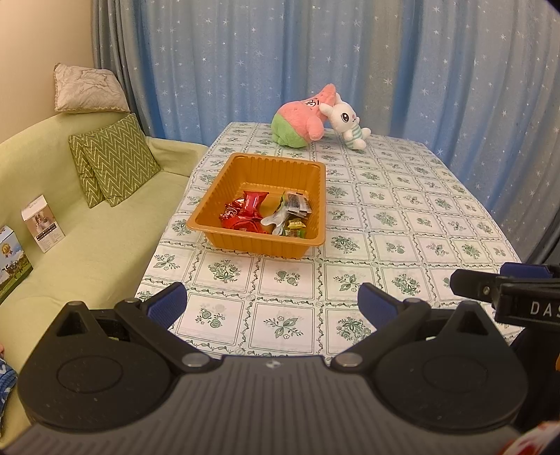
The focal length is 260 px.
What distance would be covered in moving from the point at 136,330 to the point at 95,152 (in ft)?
4.122

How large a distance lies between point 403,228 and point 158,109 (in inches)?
55.31

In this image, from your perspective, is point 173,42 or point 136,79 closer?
point 173,42

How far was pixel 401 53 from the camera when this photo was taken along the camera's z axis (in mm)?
790

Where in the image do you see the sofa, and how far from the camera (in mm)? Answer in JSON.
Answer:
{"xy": [105, 241], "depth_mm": 881}

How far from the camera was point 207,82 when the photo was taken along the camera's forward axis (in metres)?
1.105

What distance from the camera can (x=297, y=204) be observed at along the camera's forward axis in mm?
497

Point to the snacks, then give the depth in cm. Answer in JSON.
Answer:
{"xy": [253, 204], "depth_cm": 49.8}

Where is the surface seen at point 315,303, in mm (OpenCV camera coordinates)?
(53, 113, 373)

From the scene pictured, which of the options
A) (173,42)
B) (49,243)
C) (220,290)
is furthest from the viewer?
(173,42)

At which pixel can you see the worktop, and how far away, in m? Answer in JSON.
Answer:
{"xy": [403, 224], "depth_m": 0.526}

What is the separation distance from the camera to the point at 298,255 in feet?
1.397

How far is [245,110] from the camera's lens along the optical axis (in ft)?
3.729

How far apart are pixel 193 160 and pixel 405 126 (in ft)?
3.304

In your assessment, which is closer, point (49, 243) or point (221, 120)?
point (49, 243)

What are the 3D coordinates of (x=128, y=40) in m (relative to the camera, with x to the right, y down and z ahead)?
(-0.816, -1.012, 0.962)

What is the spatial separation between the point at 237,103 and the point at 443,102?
3.031 ft

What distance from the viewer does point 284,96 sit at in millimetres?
1099

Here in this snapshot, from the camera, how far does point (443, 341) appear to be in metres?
0.061

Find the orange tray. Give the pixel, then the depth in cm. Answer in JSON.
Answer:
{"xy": [259, 162], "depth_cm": 58.5}

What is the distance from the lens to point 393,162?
750 mm
